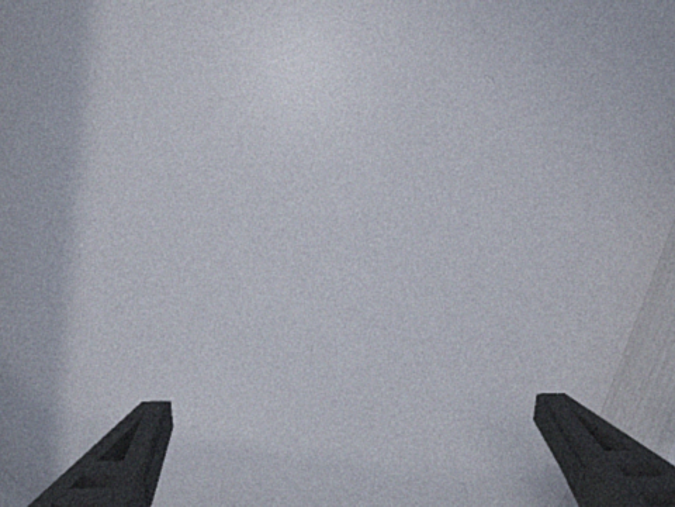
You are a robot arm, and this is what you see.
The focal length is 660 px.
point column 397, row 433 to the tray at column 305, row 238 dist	90 mm.
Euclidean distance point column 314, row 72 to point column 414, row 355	112 mm.
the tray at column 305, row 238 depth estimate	235 mm.
